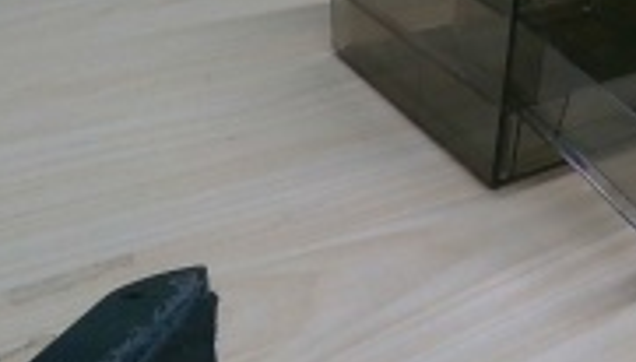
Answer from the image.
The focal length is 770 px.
lens-to-point at <546, 5> distance (inches): 10.4
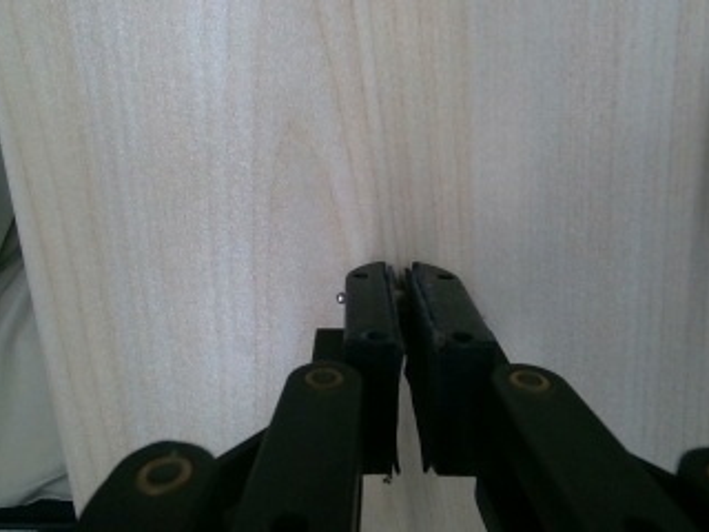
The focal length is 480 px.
lens-to-point at <430, 47> distance (inches): 3.9
